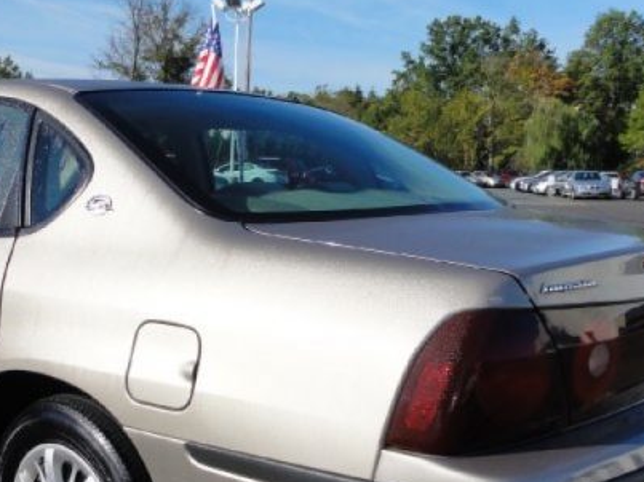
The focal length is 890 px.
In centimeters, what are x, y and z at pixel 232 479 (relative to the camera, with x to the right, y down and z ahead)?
(-19, 52, 189)

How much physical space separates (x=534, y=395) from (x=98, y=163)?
1.28 meters

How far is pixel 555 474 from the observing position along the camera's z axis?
5.76ft

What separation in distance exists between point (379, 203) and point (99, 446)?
3.51 ft

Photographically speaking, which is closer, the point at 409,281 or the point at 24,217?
the point at 409,281

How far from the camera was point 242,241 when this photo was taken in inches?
81.9

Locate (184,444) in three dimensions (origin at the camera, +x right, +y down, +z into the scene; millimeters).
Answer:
(-306, 455, 1945)

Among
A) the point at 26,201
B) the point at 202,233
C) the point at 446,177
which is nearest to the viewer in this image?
the point at 202,233

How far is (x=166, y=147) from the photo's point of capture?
2474 mm

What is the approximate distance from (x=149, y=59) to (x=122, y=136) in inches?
941

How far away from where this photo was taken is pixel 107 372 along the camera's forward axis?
2075mm

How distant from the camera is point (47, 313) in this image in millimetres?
2237

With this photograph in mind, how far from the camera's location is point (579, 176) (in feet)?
164

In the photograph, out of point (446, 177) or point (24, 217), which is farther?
point (446, 177)

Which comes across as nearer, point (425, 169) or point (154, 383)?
point (154, 383)

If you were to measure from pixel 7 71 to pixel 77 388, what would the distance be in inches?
1526

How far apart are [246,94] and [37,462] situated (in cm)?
160

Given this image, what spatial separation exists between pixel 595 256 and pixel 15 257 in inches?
58.3

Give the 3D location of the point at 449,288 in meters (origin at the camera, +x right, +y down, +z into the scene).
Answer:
(0.25, 0.10, 1.81)

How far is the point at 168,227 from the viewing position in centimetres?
217

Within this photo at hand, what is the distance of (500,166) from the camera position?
254 ft

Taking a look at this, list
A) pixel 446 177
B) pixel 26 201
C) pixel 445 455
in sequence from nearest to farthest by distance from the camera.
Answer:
pixel 445 455
pixel 26 201
pixel 446 177

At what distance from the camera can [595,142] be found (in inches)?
3053
